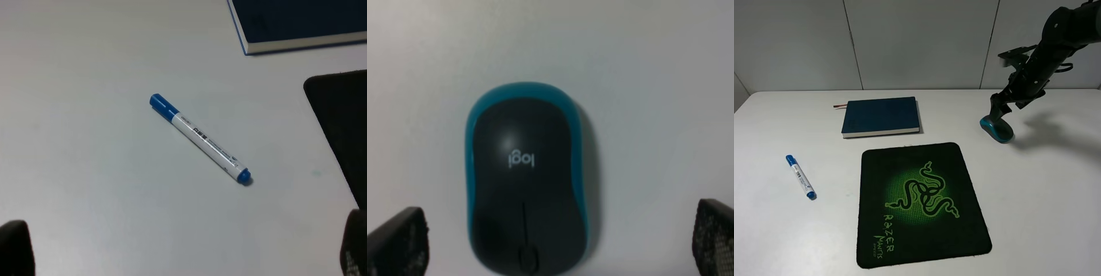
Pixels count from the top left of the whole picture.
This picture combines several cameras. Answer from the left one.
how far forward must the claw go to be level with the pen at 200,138 Roughly 25.5 cm.
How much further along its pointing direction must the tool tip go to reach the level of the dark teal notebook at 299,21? Roughly 40.6 cm.
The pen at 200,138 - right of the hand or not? Yep.
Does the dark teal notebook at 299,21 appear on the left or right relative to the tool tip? Right.
